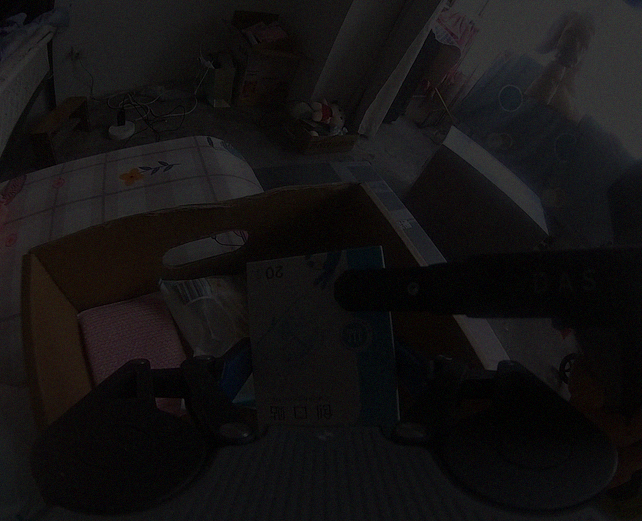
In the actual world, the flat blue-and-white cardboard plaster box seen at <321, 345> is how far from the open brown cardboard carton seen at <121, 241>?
159 mm.

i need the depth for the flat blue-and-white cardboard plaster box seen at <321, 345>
123 mm.

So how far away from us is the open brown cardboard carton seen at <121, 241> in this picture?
174 mm.

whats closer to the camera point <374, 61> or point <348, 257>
Point <348, 257>.

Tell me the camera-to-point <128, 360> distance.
189 mm.

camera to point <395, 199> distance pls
581 mm.

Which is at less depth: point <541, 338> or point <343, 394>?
Point <343, 394>.

